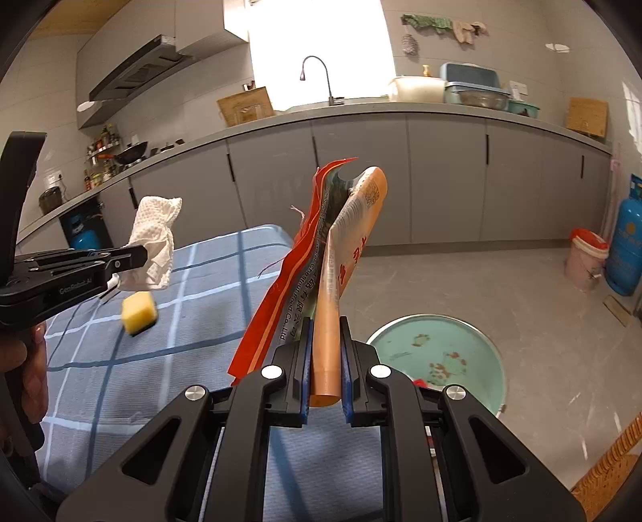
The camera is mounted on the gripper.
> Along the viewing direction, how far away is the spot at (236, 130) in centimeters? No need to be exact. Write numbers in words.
one hundred one centimetres
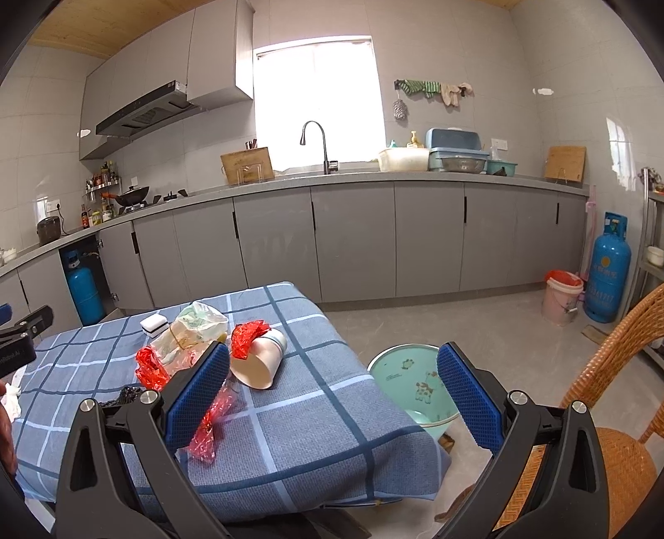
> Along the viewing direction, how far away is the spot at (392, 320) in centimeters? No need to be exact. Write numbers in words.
one hundred thirty-six centimetres
